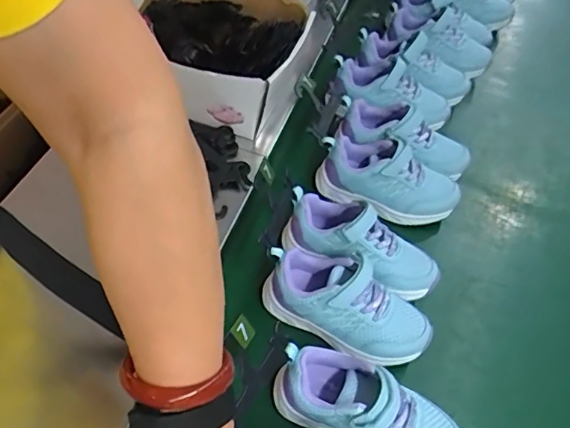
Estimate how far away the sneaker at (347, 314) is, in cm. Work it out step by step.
Edges: (274, 267), (428, 344)
Real span across the view ≈ 16.7 cm
Apparent span = √((428 - 274)² + (344 - 267)²) = 172 px
Focal length ≈ 510 px
Depth = focal length · real span / apparent span = 510 · 16.7 / 172 = 49.5 cm
